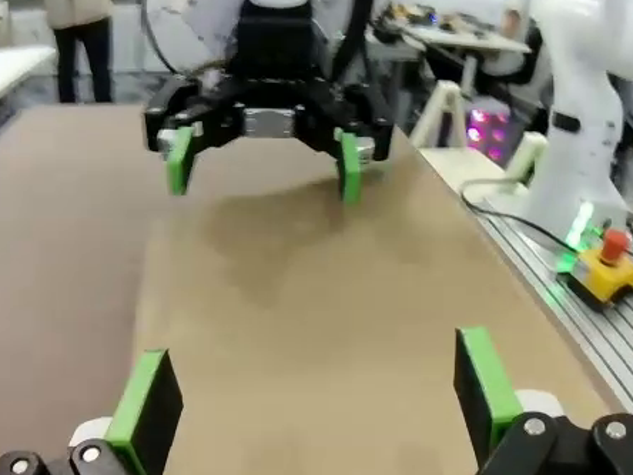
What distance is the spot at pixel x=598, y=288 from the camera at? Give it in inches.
25.0 inches

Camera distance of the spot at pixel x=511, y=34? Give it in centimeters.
241.6 centimeters

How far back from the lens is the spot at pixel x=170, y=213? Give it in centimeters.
48.8 centimeters

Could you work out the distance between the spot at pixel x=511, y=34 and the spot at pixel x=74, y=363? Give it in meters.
2.662 meters

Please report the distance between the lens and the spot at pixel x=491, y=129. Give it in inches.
102.6 inches

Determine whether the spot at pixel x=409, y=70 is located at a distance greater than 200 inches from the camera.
no

